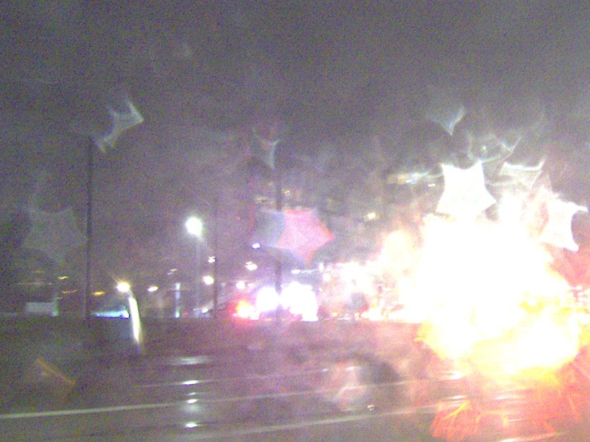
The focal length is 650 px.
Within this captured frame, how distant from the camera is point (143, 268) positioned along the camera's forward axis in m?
75.7

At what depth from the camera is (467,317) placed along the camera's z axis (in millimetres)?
37996

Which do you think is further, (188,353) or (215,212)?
(215,212)

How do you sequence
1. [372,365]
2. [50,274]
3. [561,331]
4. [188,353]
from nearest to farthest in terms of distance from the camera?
[372,365], [188,353], [561,331], [50,274]

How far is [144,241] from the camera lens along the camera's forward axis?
7684 cm

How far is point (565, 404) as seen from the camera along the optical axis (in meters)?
8.15

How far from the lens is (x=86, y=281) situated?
31.9 metres

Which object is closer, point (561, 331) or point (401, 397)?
point (401, 397)

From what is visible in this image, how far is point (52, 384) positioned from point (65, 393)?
100 cm

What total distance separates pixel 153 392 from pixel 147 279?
6845 cm

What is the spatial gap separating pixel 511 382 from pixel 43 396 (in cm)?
713

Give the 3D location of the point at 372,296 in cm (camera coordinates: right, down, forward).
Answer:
(644, 601, 5301)

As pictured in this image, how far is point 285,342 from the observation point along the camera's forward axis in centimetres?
1695

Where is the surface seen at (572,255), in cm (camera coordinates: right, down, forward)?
(2567, 295, 5668)

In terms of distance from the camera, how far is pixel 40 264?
7338 cm

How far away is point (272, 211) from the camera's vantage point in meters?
30.5

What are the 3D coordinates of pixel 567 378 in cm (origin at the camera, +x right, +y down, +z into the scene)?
(481, 266, 1068)

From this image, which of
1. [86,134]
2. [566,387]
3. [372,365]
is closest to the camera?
[566,387]

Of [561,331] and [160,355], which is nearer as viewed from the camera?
[160,355]

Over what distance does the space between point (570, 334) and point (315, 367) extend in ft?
70.1

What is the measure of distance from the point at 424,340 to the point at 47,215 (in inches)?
2485

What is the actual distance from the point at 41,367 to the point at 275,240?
18481 mm

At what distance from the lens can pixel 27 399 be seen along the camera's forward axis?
30.1 feet
